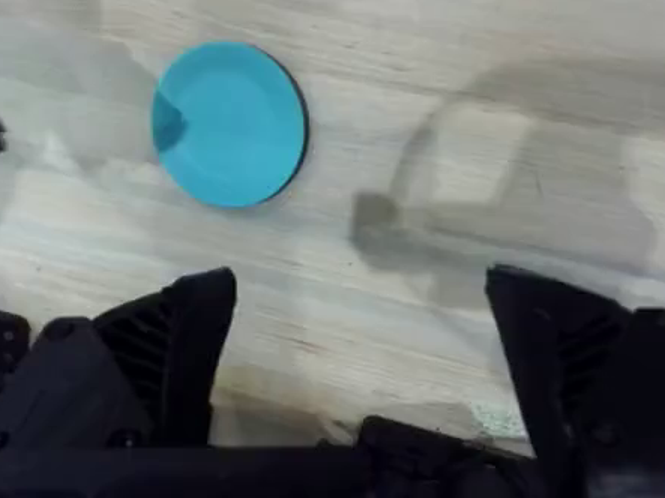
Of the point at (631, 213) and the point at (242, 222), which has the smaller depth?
point at (631, 213)

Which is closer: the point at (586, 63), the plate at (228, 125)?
point at (586, 63)

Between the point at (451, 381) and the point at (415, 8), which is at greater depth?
point at (451, 381)

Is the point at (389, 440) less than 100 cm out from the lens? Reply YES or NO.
YES

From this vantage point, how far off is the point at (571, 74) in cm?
33.8

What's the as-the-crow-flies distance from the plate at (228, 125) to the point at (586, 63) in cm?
24.1

